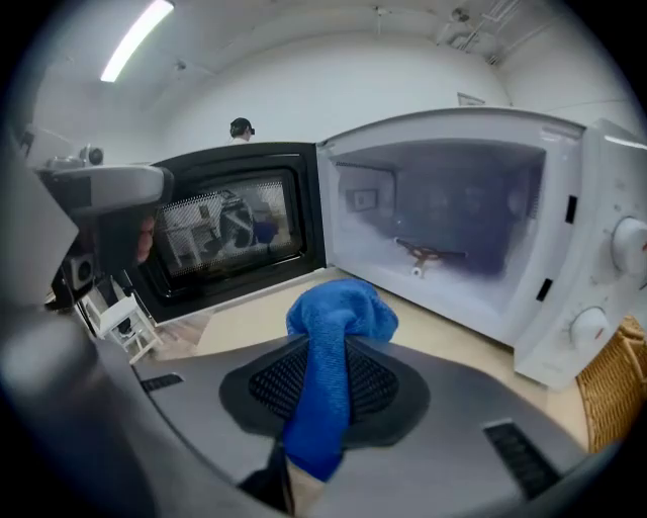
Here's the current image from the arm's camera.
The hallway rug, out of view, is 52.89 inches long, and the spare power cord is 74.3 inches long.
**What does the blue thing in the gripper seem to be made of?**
soft fabric, like terry cloth

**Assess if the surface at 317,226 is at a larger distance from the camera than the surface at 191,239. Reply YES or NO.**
YES.

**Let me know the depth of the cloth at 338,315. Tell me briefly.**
10.1cm from the camera.

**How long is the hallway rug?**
52.89 inches

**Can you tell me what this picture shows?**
A robot's wrist or gripper camera looks at a white microwave with its door wide open, with a blue cloth held in front of it.

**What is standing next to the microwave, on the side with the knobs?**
a wicker basket

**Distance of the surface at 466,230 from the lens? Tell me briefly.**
26.5cm or so.

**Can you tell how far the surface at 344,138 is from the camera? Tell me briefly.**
Roughly 18.8cm.

